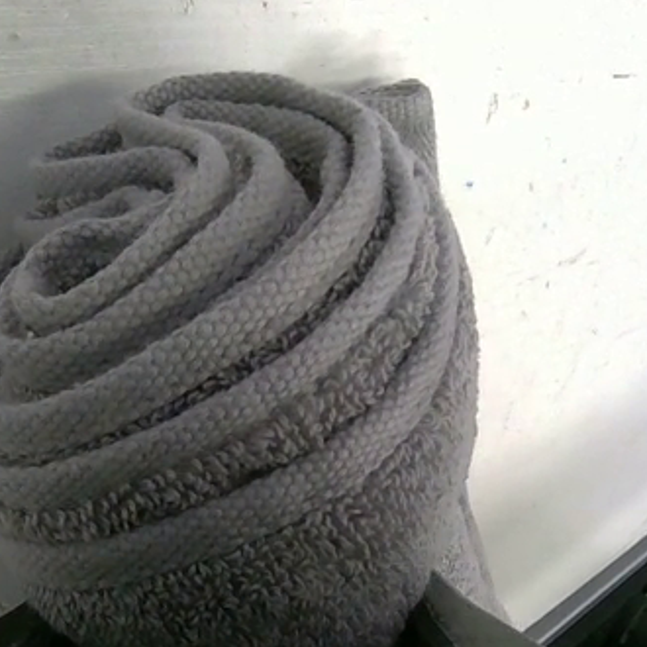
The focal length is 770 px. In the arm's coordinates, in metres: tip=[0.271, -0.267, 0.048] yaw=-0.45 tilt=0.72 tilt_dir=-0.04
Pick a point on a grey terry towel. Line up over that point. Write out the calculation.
Grey terry towel: at (199, 397)
Going straight down, the gripper lands at: (150, 456)
Offset right in the image ≈ -0.028 m, after correcting for the viewing angle (in raw pixels, the point is right of the landing spot)
Offset up in the image ≈ 0.059 m
Image right, in the arm's axes = (cos(yaw), sin(yaw)) = (cos(-0.45), sin(-0.45)) = (0.900, -0.435)
Image up, in the arm's axes = (-sin(yaw), cos(yaw)) = (0.435, 0.900)
Move = offset right * image right + offset up * image up = -0.028 * (0.900, -0.435) + 0.059 * (0.435, 0.900) = (0.000, 0.065) m
Target = tip + move = (0.271, -0.267) + (0.000, 0.065) = (0.271, -0.202) m
Length of the move = sqrt(0.000^2 + 0.065^2) = 0.065 m
Lined up before the move (within 0.02 m)? 0.065 >= 0.02, so no
